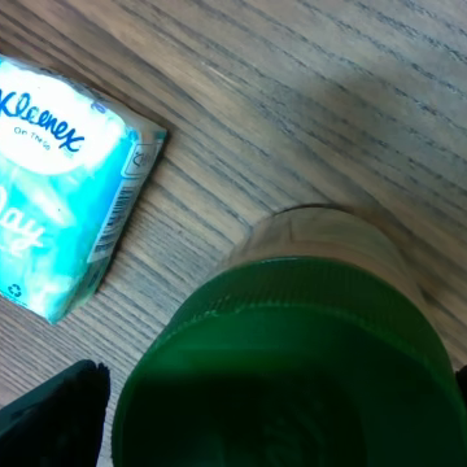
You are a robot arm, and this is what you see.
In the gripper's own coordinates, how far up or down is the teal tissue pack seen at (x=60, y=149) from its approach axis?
Up 0.041 m
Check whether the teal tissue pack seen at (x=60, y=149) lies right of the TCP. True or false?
False
